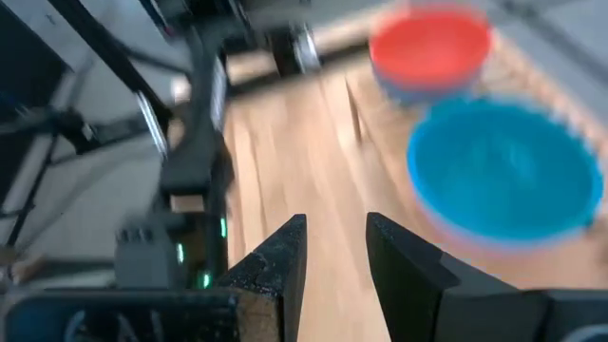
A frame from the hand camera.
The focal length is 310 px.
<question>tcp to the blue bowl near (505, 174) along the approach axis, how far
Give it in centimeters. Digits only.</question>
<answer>17.9</answer>
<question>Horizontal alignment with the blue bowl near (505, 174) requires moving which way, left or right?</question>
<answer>right</answer>
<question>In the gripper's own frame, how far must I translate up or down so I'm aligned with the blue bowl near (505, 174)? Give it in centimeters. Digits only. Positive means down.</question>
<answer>4.9</answer>
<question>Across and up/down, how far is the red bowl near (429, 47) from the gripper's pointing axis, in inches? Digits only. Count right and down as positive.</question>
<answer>(6.8, -2.8)</answer>
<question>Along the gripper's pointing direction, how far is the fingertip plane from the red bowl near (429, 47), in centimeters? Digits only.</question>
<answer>39.0</answer>
